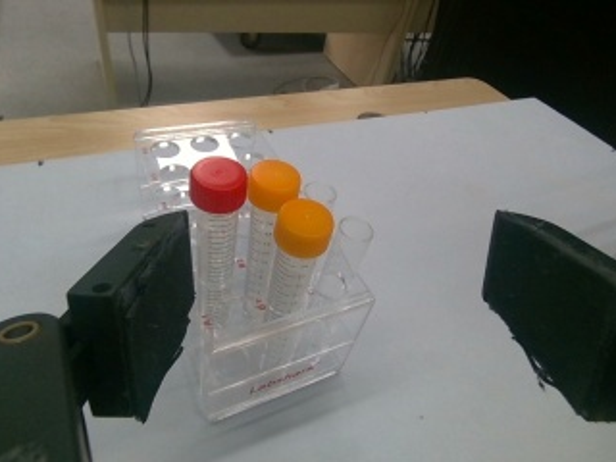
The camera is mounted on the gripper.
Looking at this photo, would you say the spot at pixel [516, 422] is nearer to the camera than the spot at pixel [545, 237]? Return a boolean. false
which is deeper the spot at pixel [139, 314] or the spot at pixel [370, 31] the spot at pixel [370, 31]
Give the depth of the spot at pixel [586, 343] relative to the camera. approximately 7.3 cm
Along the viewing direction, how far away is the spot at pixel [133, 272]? approximately 6.8 cm
